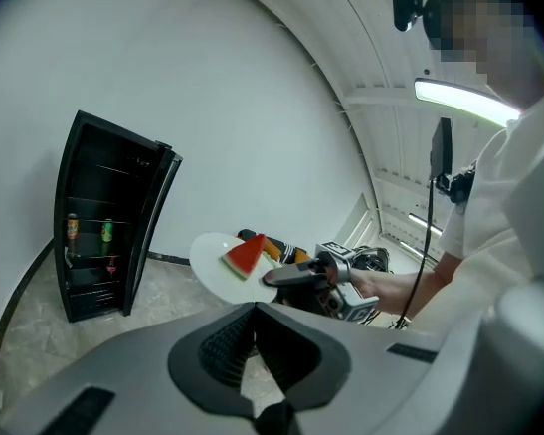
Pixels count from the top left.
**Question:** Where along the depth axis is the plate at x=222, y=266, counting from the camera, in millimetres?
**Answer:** About 208 millimetres.

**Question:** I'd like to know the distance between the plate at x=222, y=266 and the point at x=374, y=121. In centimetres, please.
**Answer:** About 289.9 centimetres.

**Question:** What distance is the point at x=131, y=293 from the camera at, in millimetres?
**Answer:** About 582 millimetres.

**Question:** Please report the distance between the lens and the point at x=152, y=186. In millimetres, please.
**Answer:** About 515 millimetres.

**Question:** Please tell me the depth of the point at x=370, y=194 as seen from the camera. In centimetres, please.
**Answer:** About 352.8 centimetres.

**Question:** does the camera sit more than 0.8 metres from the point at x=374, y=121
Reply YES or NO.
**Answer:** YES.

